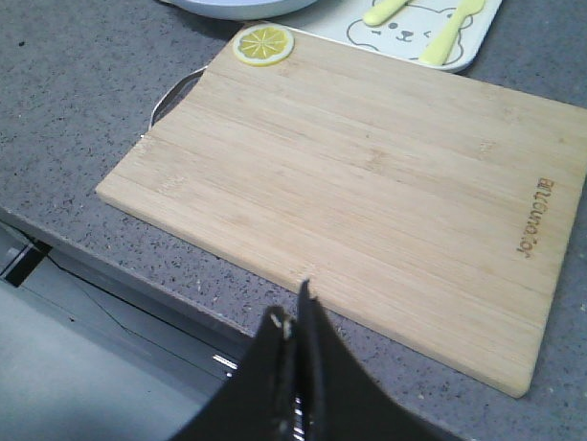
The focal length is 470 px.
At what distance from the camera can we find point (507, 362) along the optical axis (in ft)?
0.922

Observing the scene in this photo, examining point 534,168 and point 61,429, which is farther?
point 61,429

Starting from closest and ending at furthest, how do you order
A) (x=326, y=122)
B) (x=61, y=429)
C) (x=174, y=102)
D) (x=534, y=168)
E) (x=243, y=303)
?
(x=243, y=303), (x=534, y=168), (x=326, y=122), (x=174, y=102), (x=61, y=429)

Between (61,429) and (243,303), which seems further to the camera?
(61,429)

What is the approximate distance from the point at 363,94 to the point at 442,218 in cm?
13.7

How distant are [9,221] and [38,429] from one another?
921 mm

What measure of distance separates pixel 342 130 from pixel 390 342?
0.173 m

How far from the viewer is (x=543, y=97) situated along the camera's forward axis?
1.367ft

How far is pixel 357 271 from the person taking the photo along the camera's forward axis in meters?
0.318

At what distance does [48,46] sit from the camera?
0.498 metres

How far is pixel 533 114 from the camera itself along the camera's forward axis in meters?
0.382

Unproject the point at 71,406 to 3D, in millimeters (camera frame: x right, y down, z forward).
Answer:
(-527, 442, 1130)

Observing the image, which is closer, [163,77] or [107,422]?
[163,77]

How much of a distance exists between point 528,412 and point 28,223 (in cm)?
37.8

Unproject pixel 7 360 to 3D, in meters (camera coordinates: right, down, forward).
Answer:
(-0.723, 0.354, 1.197)

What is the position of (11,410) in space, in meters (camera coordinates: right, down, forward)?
(-0.670, 0.452, 1.130)

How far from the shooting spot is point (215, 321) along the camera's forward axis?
32.8cm

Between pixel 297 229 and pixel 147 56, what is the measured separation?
0.270m

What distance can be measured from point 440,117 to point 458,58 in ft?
0.293

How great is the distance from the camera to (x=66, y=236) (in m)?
0.365

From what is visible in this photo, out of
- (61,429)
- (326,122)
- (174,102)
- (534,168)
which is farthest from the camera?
(61,429)

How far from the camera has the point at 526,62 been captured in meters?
0.442

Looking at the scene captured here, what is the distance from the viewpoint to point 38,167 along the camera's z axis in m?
0.405
